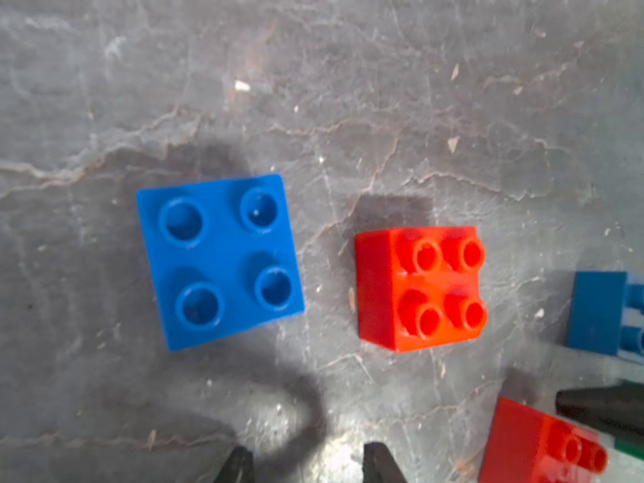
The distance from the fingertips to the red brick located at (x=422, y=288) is 2.2 inches.
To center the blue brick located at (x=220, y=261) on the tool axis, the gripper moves 0.7 inches to the left and 2.2 inches up.
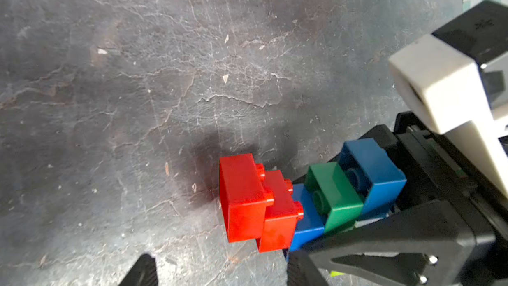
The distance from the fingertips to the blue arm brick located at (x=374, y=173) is 4.3 inches.
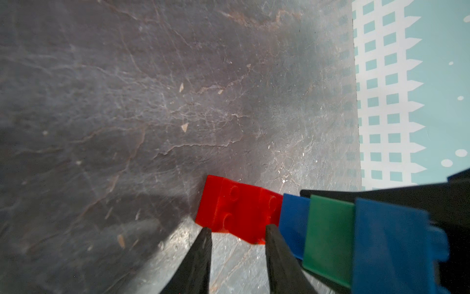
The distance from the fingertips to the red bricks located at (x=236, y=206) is 0.7 inches.
